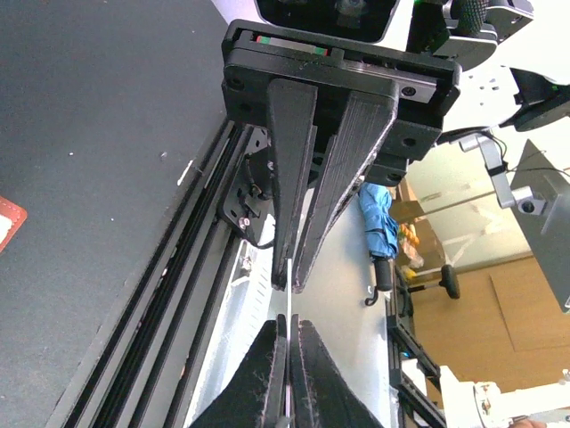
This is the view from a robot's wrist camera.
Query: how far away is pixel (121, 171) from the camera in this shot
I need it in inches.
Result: 12.4 inches.
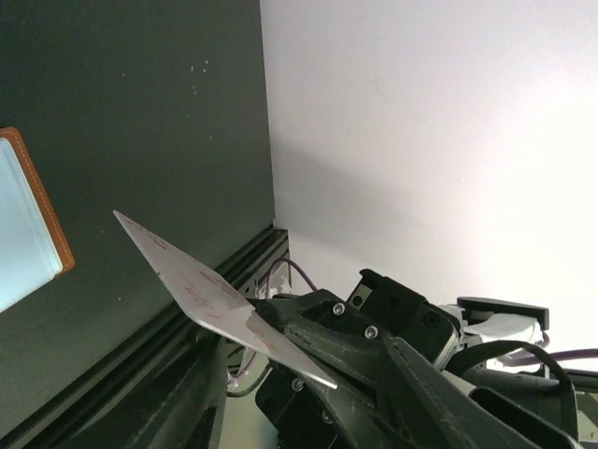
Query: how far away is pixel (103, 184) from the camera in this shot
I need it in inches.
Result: 12.1 inches.
